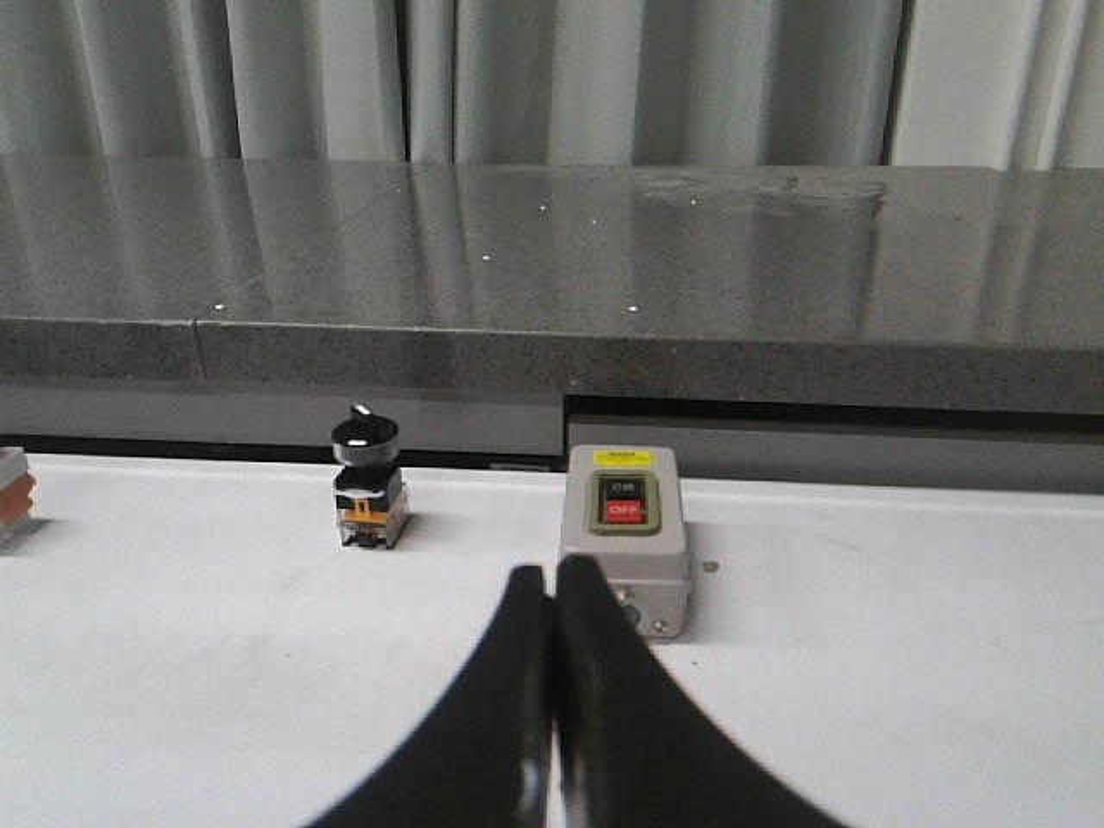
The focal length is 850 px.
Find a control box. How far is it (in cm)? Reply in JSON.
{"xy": [625, 544], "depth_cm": 37.7}
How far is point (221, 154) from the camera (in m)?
1.110
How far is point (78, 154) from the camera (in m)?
1.125
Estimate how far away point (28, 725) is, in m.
0.347
